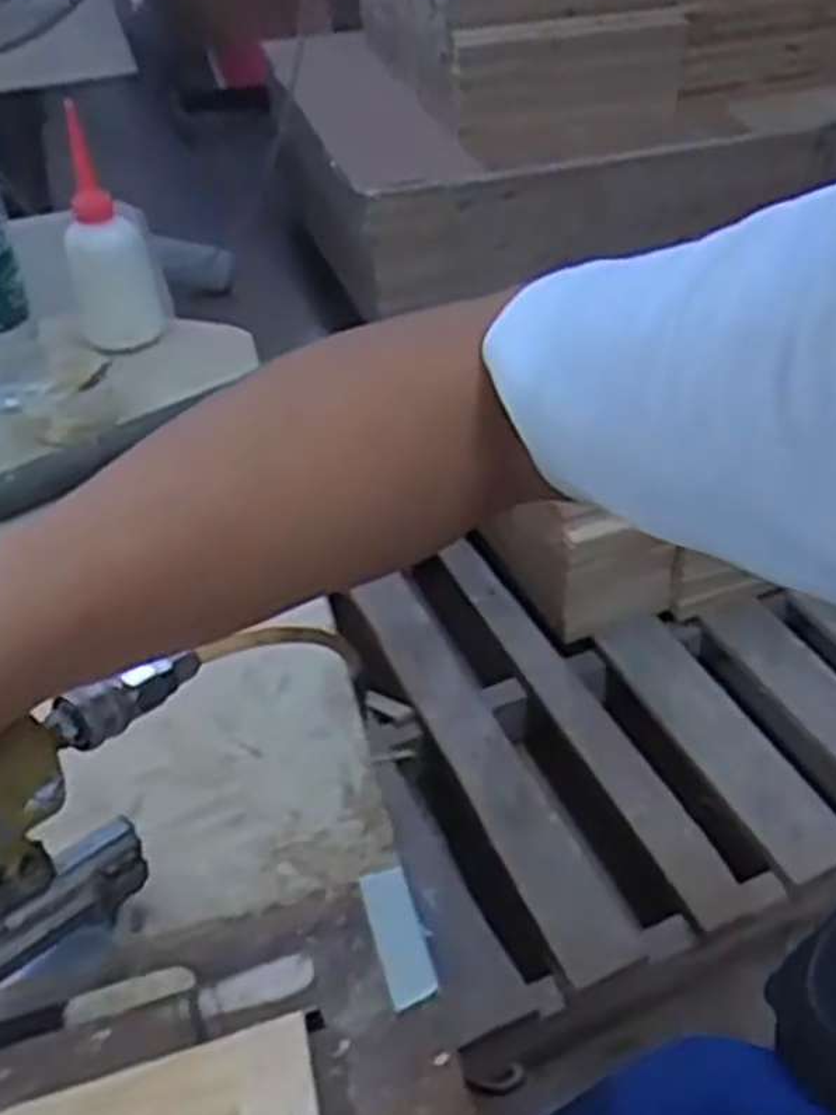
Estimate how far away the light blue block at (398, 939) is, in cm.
46.1
